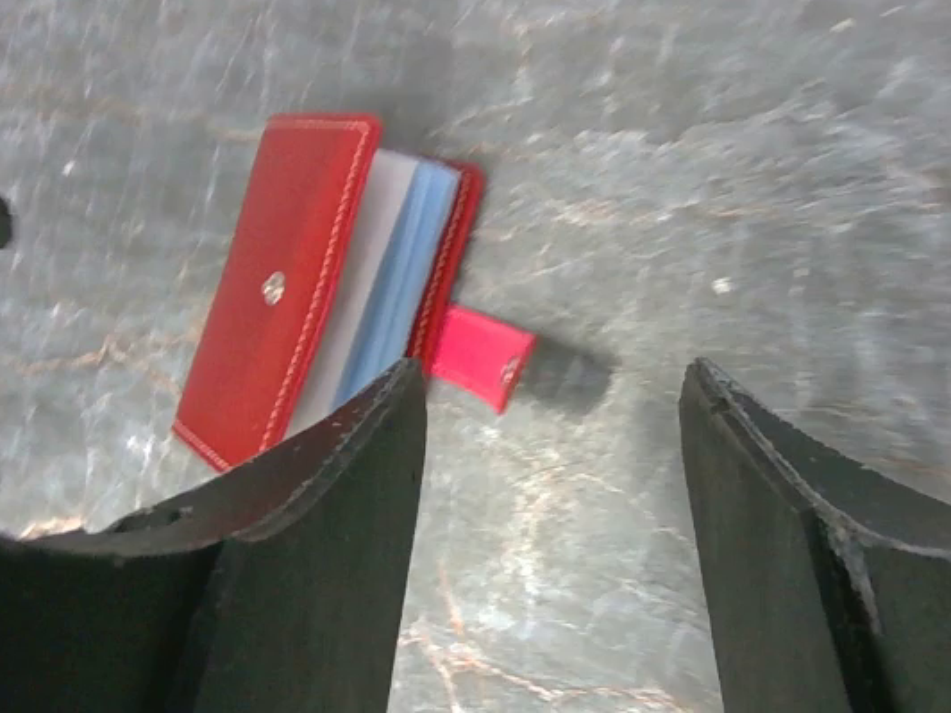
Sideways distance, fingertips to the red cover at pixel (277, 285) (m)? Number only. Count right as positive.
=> -0.077
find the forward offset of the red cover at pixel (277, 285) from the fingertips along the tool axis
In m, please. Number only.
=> 0.054
